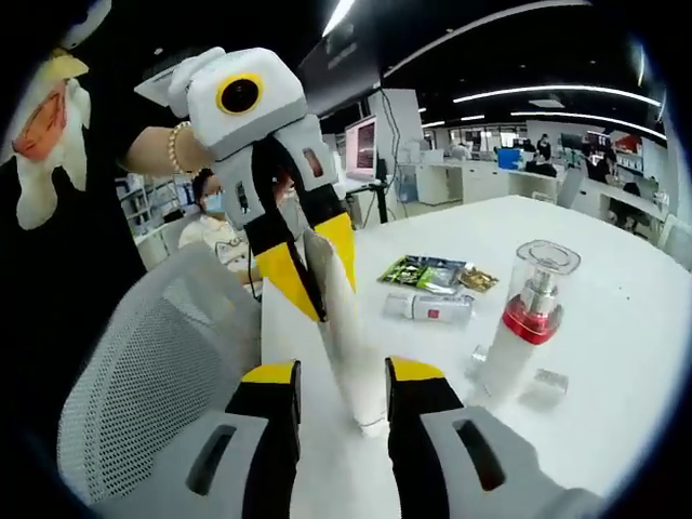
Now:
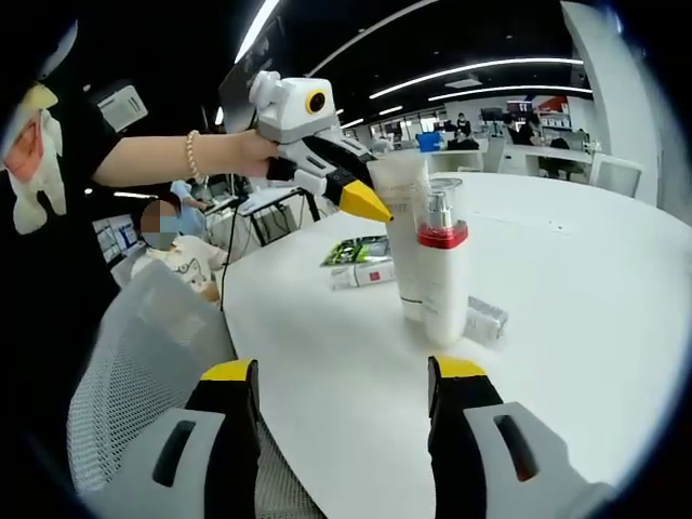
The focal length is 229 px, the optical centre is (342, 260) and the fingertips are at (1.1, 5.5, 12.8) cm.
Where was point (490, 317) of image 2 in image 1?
[552, 386]
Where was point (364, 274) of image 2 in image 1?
[423, 307]
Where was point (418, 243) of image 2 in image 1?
[502, 320]
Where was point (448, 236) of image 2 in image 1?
[538, 324]
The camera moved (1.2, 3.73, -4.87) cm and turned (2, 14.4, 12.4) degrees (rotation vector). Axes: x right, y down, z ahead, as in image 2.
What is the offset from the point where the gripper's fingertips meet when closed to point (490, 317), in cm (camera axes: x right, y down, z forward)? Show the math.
Match in image 1: (552, 386)
Lens distortion: too large to triangulate
Estimated depth ≈ 19.9 cm
Right of the camera ≈ 15.6 cm
Down from the camera ≈ 6.1 cm
From the fingertips = (right, down, depth) - fingertips = (15.6, 6.1, 19.9) - (1.1, 5.5, 12.8) = (14.5, 0.6, 7.1) cm
If I closed now, would that point be between the fingertips? no
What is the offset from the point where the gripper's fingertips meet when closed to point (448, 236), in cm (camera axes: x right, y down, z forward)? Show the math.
Match in image 1: (538, 324)
Lens distortion: too large to triangulate
Estimated depth ≈ 16.1 cm
Right of the camera ≈ 8.0 cm
Down from the camera ≈ -1.8 cm
From the fingertips = (right, down, depth) - fingertips = (8.0, -1.8, 16.1) - (1.1, 5.5, 12.8) = (6.9, -7.3, 3.3) cm
If I closed now, would that point be between the fingertips? no
